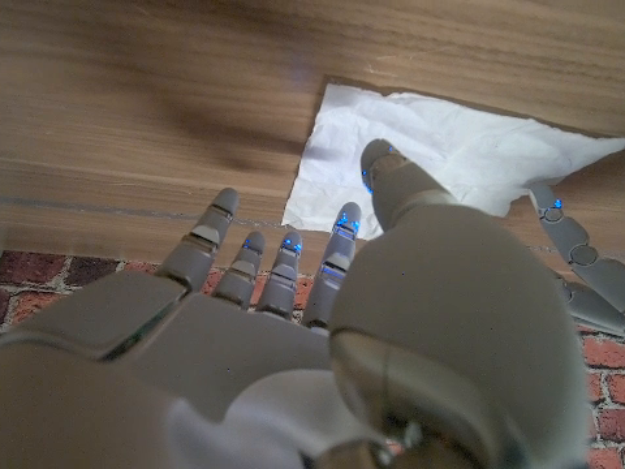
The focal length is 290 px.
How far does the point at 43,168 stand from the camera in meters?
0.243

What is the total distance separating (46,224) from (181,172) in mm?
284

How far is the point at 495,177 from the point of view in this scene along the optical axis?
23.9 cm

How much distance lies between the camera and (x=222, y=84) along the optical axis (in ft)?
0.516

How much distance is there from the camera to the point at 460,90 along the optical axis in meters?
0.161

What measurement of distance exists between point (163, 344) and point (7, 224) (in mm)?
507

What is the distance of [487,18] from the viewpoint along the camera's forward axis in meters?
0.127

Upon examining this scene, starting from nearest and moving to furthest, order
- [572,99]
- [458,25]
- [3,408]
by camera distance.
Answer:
[3,408]
[458,25]
[572,99]

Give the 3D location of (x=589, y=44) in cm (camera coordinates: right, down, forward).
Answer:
(12.2, -7.7, 13.8)

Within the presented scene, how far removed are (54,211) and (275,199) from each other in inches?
10.86

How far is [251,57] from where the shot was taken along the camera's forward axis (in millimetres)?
143

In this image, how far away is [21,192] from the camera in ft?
0.933

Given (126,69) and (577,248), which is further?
(577,248)

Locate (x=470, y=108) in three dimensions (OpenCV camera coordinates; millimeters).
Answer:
(89, -66, 171)

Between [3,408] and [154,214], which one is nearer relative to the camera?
[3,408]

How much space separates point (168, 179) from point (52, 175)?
10.6cm

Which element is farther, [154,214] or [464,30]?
[154,214]

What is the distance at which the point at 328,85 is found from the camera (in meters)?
0.156

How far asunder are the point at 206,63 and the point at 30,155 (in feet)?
0.631

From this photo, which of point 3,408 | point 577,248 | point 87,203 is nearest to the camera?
point 3,408

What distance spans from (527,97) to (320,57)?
115 mm

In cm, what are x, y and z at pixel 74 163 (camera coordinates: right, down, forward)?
(-19.9, -5.5, 23.4)

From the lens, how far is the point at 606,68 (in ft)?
0.486
